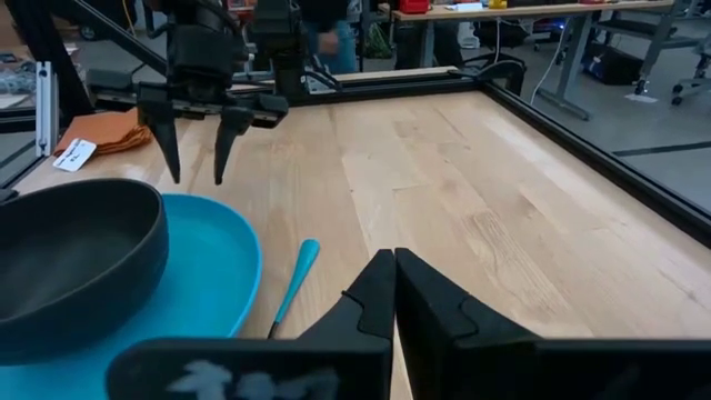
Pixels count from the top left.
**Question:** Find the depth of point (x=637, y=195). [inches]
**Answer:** 15.2

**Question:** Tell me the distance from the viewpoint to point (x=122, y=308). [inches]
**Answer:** 8.8

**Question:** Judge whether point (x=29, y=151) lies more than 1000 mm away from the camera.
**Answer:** No.

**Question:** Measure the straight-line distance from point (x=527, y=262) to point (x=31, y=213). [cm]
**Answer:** 40.7

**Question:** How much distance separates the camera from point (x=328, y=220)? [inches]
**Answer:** 14.8

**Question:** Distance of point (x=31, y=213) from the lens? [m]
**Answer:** 0.274

